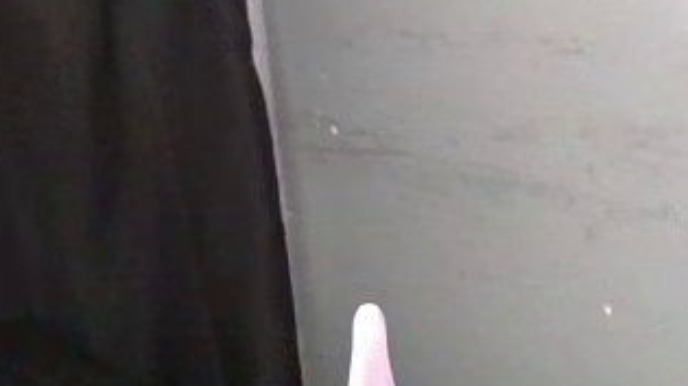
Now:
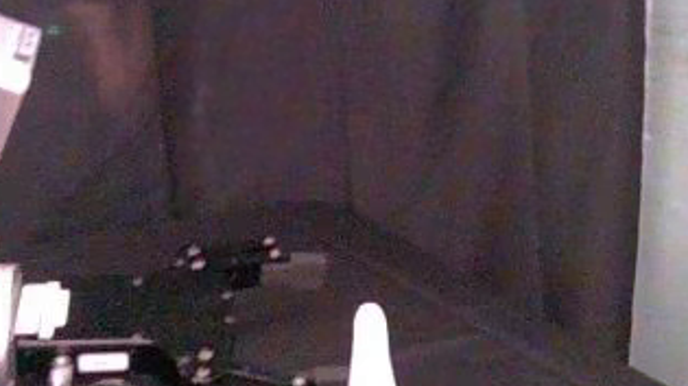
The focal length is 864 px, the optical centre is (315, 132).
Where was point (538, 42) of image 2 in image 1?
[180, 148]
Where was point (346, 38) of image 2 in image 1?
[0, 168]
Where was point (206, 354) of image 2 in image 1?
out of view
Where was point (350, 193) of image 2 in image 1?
[29, 307]
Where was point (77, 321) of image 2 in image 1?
out of view
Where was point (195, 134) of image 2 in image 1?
out of view
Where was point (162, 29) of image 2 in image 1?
out of view
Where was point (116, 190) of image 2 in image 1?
out of view
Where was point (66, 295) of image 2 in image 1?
out of view
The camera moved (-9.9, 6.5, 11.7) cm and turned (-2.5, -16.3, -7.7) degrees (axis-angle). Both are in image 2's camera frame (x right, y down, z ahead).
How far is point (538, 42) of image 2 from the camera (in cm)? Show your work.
Match in image 1: (180, 148)
Lens distortion: small
Without the rotation = (180, 148) rotated by (2.5, 16.3, 7.7) degrees = (428, 109)
Parallax in x = 428 - 538 = -110 px
Pixels from centre = 428 - 315 = 113 px
Depth = (focal length * move right - pixels from centre * move ahead) / parallax = (864 * (-9.9) - 113 * 11.7) / (-110) = (-8553.6 - 1322.1) / (-110) = -9875.7 / (-110) = 89.8 cm
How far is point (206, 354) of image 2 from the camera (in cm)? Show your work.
Match in image 1: out of view, so can't triangulate
Depth by eye ≈ 38.4 cm
